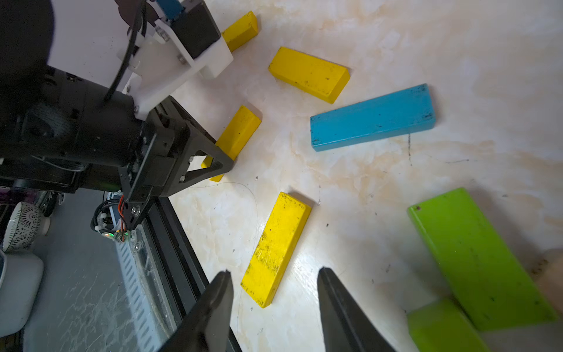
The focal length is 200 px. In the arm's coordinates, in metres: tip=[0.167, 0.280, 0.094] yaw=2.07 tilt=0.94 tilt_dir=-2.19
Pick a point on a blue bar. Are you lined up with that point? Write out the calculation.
Blue bar: pixel (397, 114)
Where the gripper would land if lowered vertically: (326, 267)
Error right in the picture: about 0.069 m
Error up in the picture: about 0.105 m
Picture right, in the arm's axes = (cos(yaw), sin(yaw)) = (cos(2.07), sin(2.07)) = (-0.479, 0.878)
Picture up, in the arm's axes = (-sin(yaw), cos(yaw)) = (-0.878, -0.479)
Move = error right * picture right + error up * picture up = 0.069 * (-0.479, 0.878) + 0.105 * (-0.878, -0.479) = (-0.125, 0.010) m
Goal = tip + move = (0.167, 0.280) + (-0.125, 0.010) = (0.042, 0.290) m
Length of the move = sqrt((-0.125)^2 + 0.010^2) = 0.125 m
Lined up (within 0.02 m)? 0.125 >= 0.02, so no
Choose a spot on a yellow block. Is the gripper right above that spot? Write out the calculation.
Yellow block: pixel (290, 211)
Where the gripper would land if lowered vertically: (326, 267)
Error right in the picture: about -0.024 m
Error up in the picture: about 0.043 m
Picture right, in the arm's axes = (cos(yaw), sin(yaw)) = (cos(2.07), sin(2.07)) = (-0.479, 0.878)
Picture up, in the arm's axes = (-sin(yaw), cos(yaw)) = (-0.878, -0.479)
Move = error right * picture right + error up * picture up = -0.024 * (-0.479, 0.878) + 0.043 * (-0.878, -0.479) = (-0.026, -0.042) m
Goal = tip + move = (0.167, 0.280) + (-0.026, -0.042) = (0.141, 0.238) m
Length of the move = sqrt((-0.026)^2 + (-0.042)^2) = 0.049 m
Lined up (within 0.02 m)? 0.049 >= 0.02, so no
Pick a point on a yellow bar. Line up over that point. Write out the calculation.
Yellow bar: pixel (241, 32)
Where the gripper would land if lowered vertically: (326, 267)
Error right in the picture: about -0.089 m
Error up in the picture: about 0.277 m
Picture right, in the arm's axes = (cos(yaw), sin(yaw)) = (cos(2.07), sin(2.07)) = (-0.479, 0.878)
Picture up, in the arm's axes = (-sin(yaw), cos(yaw)) = (-0.878, -0.479)
Move = error right * picture right + error up * picture up = -0.089 * (-0.479, 0.878) + 0.277 * (-0.878, -0.479) = (-0.201, -0.211) m
Goal = tip + move = (0.167, 0.280) + (-0.201, -0.211) = (-0.034, 0.069) m
Length of the move = sqrt((-0.201)^2 + (-0.211)^2) = 0.291 m
Lined up before moving (within 0.02 m)? 0.291 >= 0.02, so no
